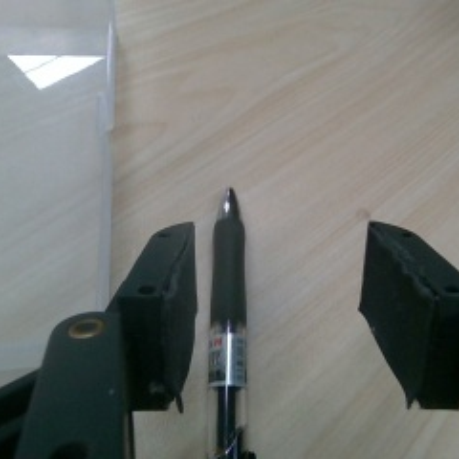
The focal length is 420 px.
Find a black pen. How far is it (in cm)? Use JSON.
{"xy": [228, 295], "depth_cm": 13.5}
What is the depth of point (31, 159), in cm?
16.4
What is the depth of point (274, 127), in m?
0.19
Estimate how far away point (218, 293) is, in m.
0.14
